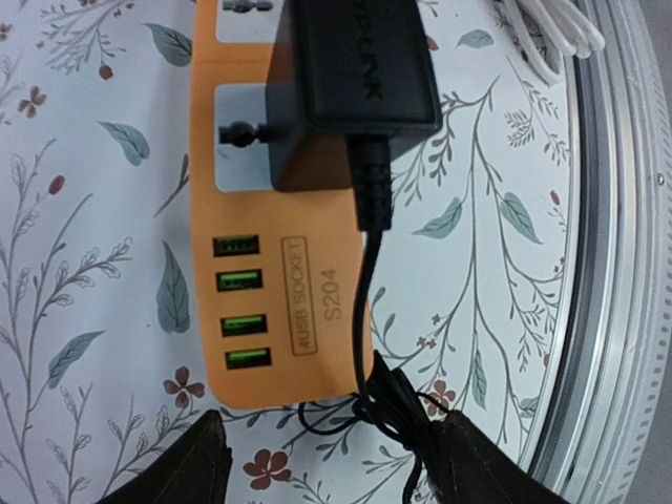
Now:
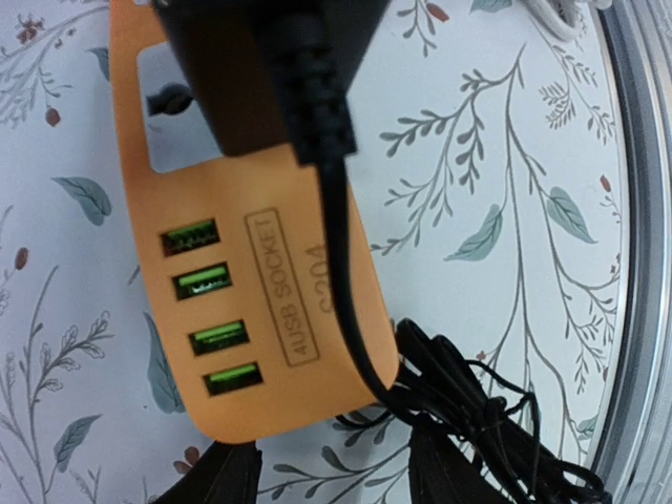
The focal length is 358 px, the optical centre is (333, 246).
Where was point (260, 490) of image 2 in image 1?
[237, 416]
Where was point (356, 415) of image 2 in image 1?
hidden
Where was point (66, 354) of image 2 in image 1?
[83, 272]
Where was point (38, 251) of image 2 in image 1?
[74, 180]
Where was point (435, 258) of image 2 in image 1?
[404, 231]
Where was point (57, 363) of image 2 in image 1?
[72, 280]
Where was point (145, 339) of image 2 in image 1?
[160, 264]
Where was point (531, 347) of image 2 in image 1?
[479, 319]
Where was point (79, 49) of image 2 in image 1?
[136, 21]
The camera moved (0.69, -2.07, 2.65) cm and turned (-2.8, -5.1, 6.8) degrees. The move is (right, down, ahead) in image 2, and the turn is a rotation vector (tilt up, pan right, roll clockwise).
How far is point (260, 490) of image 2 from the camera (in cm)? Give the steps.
Same point in image 1: (237, 416)
Lens distortion: too large to triangulate
Depth ≈ 9.8 cm
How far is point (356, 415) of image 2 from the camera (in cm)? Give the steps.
Same point in image 1: hidden, so can't triangulate
Depth ≈ 10.5 cm
